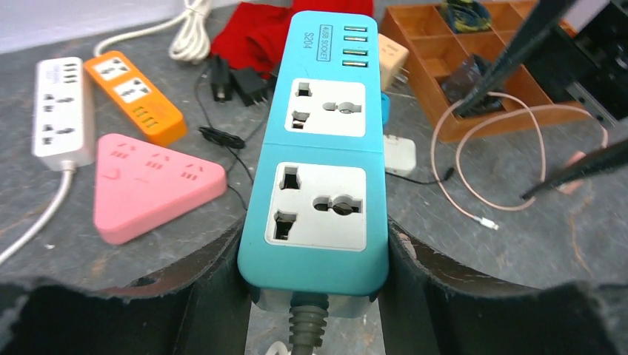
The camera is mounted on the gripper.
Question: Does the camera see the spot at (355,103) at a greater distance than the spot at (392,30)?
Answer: no

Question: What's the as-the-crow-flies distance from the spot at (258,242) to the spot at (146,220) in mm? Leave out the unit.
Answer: 270

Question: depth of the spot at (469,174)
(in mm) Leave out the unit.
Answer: 443

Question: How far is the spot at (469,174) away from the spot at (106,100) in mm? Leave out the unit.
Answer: 508

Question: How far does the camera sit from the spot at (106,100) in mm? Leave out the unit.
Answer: 430

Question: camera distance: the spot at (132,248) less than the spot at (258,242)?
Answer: no

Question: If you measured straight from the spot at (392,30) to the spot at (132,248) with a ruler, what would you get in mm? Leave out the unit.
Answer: 498

